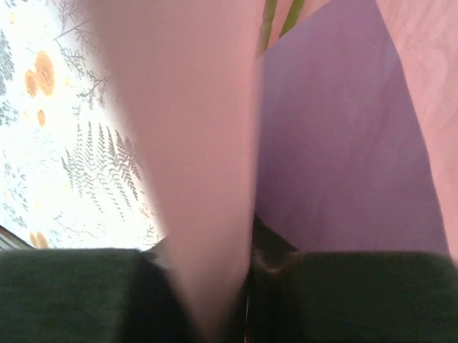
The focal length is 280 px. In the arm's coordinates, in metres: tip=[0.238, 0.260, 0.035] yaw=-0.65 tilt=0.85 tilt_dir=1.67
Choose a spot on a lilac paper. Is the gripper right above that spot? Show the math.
Lilac paper: at (346, 185)
Spot straight below the gripper: (255, 191)
Offset right in the picture ≈ 0.051 m
Offset up in the picture ≈ 0.015 m
Picture right, in the arm's axes = (cos(yaw), sin(yaw)) = (cos(-0.65), sin(-0.65)) = (0.796, -0.605)
Picture up, in the arm's axes = (-sin(yaw), cos(yaw)) = (0.605, 0.796)
Move = offset right · picture right + offset up · picture up = 0.051 · (0.796, -0.605) + 0.015 · (0.605, 0.796) = (0.050, -0.019) m
Goal = tip + move = (0.238, 0.260) + (0.050, -0.019) = (0.288, 0.241) m
Distance to move = √(0.050² + (-0.019)²) = 0.053 m
Lined up (within 0.02 m)? 0.053 ≥ 0.02, so no
